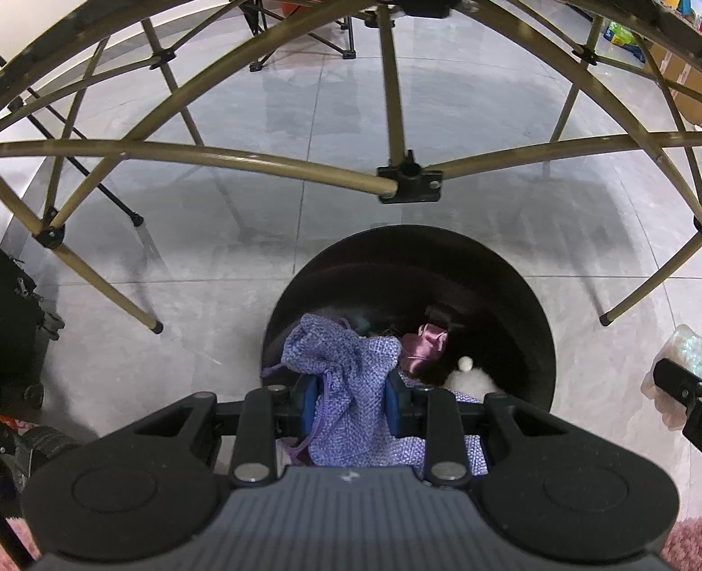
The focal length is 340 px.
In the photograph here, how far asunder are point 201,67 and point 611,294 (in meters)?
1.462

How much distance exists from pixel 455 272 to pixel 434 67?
2.943 feet

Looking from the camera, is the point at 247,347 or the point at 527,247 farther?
the point at 527,247

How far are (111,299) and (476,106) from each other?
93.0 cm

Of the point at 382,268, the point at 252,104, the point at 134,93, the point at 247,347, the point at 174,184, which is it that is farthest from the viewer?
the point at 134,93

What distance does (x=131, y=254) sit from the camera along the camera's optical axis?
0.621 meters

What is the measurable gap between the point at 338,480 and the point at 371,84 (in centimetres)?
98.2

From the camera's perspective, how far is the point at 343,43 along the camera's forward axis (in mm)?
978

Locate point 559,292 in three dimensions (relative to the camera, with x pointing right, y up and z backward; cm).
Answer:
(37.9, -1.1, -52.8)

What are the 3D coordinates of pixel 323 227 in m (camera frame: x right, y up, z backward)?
(-0.050, 0.107, -0.613)

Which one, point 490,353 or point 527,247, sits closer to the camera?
point 490,353

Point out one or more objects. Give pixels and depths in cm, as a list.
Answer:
- black bin (540, 315): 23.0 cm
- purple pouch (348, 374): 12.8 cm

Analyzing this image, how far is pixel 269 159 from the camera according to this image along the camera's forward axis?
0.213 metres

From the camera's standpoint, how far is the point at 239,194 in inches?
26.20

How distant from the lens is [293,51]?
3.186 ft

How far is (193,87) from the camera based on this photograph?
0.532ft

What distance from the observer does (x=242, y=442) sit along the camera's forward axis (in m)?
0.068

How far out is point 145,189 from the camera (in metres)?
0.707
